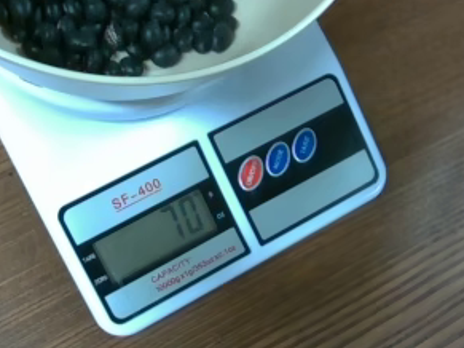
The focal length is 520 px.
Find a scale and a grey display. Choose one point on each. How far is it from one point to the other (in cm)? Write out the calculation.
Scale: pixel (177, 195), depth ≈ 22.5 cm
Grey display: pixel (174, 229), depth ≈ 22.5 cm
Offset in the image plane ≈ 1.5 cm
Depth offset = 22.5 − 22.5 = 0.0 cm
Total distance = √(offset in the image plane² + depth offset²) = √(1.5² + 0.0²) = 1.5 cm
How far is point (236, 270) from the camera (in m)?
0.23
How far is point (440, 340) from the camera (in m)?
0.26
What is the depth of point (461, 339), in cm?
26.3
